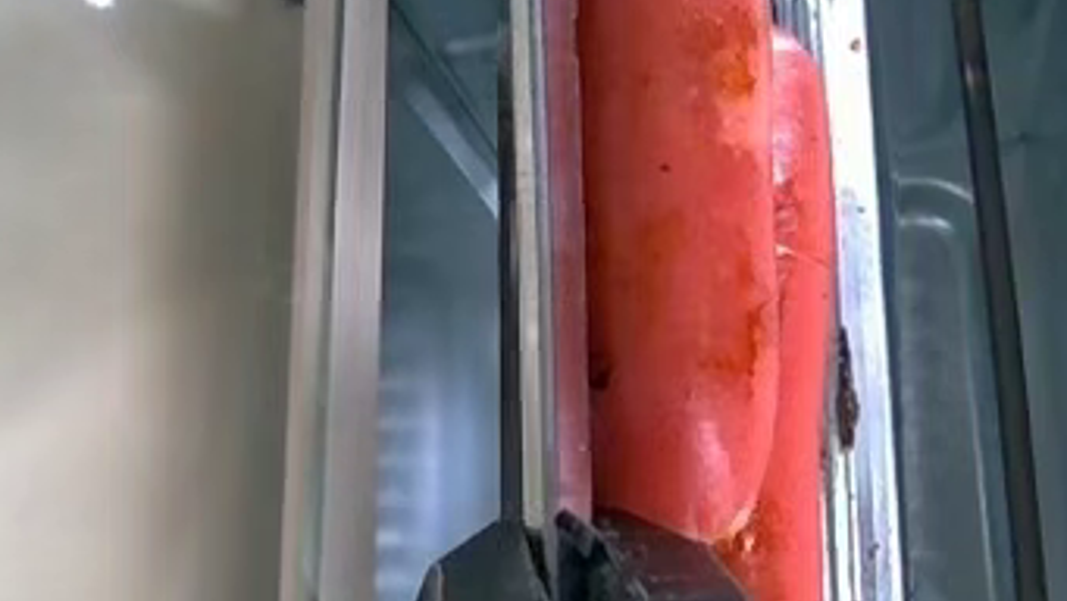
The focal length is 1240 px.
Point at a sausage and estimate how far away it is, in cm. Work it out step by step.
Pixel: (671, 170)
Endpoints: (582, 123), (769, 118)
Span in pixels = sqrt((769 - 582)**2 + (123 - 118)**2) = 187 px
True span ~ 1.6 cm
Depth = focal length * true span / span in pixels = 1240 * 1.6 / 187 = 10.6 cm
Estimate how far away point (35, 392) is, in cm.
22.9
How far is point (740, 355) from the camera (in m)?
0.099
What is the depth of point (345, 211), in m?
0.215
